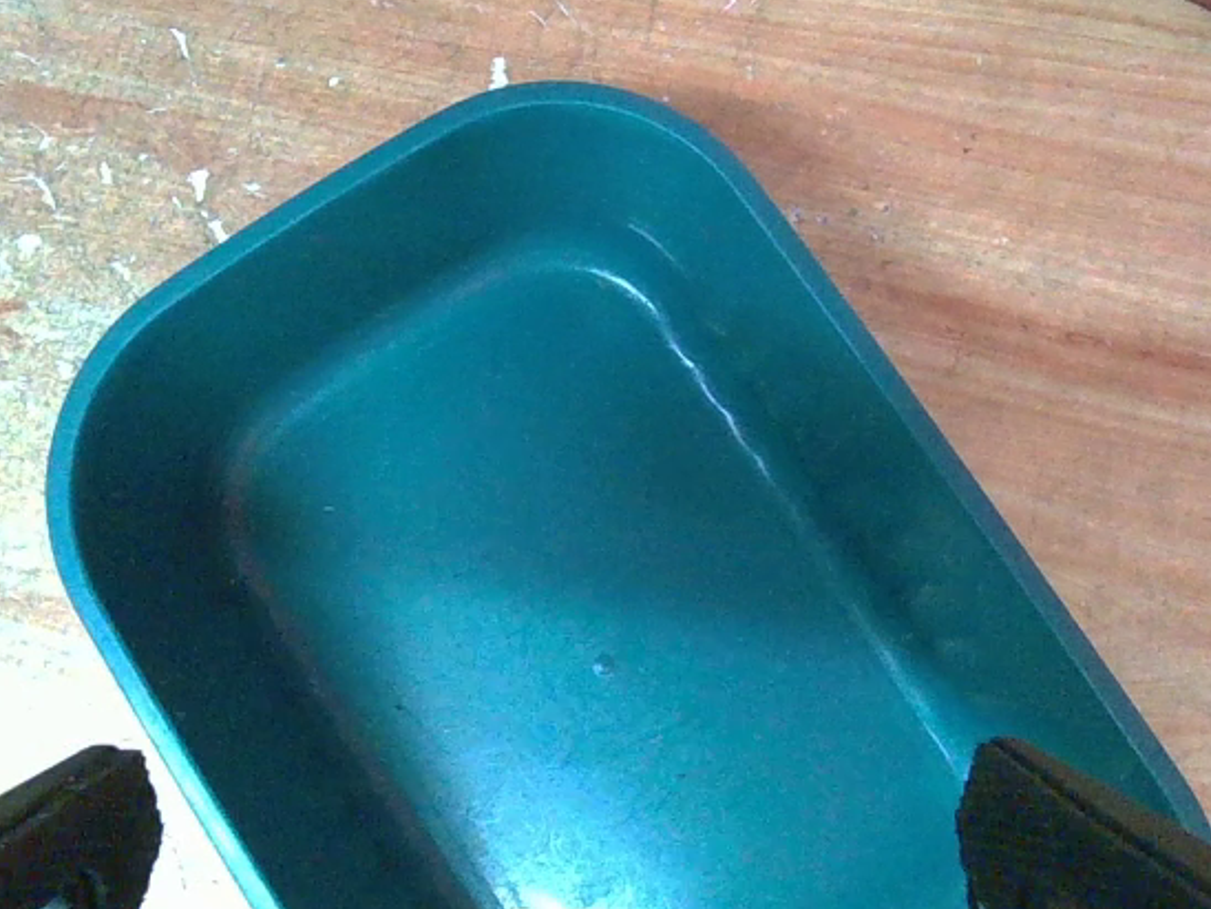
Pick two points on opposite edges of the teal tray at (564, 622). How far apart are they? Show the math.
Physical span ≈ 16.2 cm
Edge pixels: (243, 889), (927, 416)
Span in the image = √((927 - 243)² + (889 - 416)²) = 832 px
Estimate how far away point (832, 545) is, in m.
0.229
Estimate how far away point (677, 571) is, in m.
0.233
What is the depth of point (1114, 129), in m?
0.250
